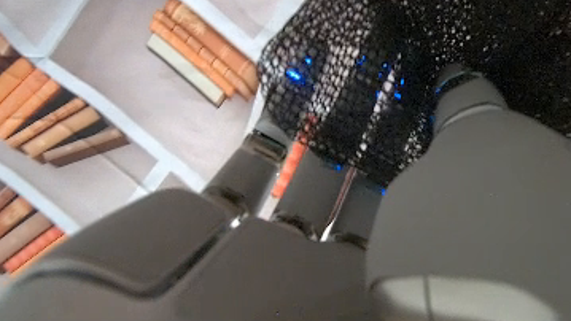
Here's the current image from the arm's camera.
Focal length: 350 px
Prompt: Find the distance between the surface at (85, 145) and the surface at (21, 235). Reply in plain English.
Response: It comes to 135 mm.

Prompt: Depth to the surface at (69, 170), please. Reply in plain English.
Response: Somewhere near 479 mm.

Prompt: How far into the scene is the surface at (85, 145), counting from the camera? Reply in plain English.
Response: It's about 470 mm away.

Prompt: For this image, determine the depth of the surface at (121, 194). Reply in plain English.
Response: Roughly 468 mm from the viewpoint.

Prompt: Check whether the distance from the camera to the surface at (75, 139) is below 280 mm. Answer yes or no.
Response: No.

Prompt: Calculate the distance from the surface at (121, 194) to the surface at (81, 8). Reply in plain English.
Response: Best guess: 195 mm.

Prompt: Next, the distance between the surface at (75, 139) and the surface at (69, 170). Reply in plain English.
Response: The distance is about 36 mm.

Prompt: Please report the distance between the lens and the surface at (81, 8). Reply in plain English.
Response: 448 mm, roughly.

